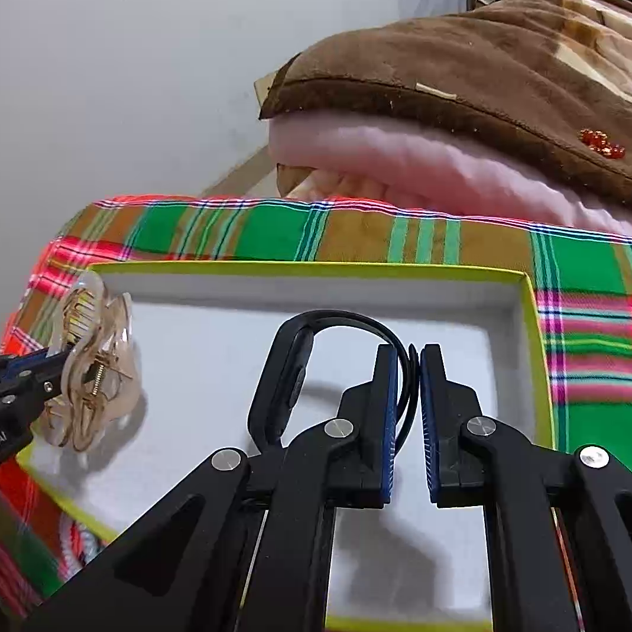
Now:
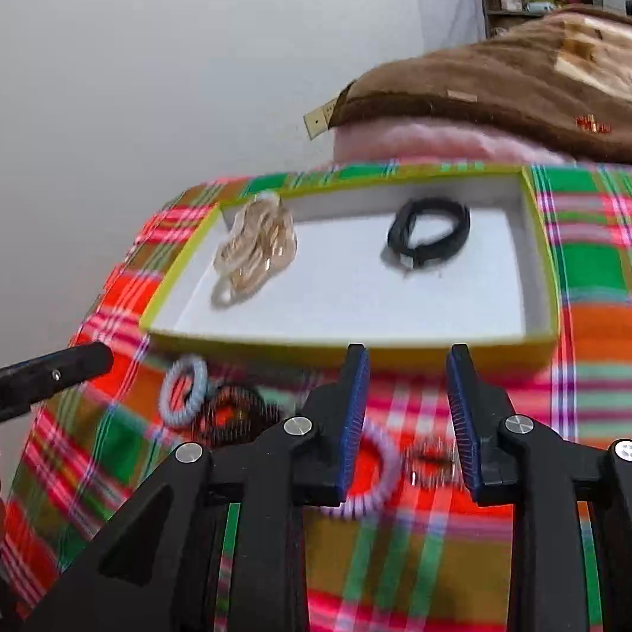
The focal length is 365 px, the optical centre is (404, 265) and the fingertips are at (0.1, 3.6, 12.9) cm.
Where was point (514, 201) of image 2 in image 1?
[503, 313]
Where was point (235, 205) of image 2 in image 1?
[116, 259]
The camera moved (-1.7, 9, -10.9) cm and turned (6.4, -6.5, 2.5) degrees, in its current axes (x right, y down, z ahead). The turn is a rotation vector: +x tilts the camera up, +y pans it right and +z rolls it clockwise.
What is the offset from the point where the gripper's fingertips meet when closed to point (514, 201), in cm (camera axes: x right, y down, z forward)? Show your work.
In image 1: (503, 313)
Lens distortion: small
Corrected for the turn = (503, 313) rotated by (-6.4, 6.5, -2.5) degrees = (555, 352)
Parallax in y = 352 − 201 = 151 px
Pixels from centre = 352 − 265 = 87 px
Depth = (focal length × move down − pixels from centre × move ahead) / parallax = (365 × 9 − 87 × (-10.9)) / 151 = (3285 − (-948.3)) / 151 = 4233.3 / 151 = 28.0 cm
Right of the camera ≈ 8.8 cm
Down from the camera ≈ -5.1 cm
From the fingertips = (right, down, depth) − fingertips = (8.8, -5.1, 28.0) − (0.1, 3.6, 12.9) = (8.7, -8.7, 15.1) cm
Between the fingers? no
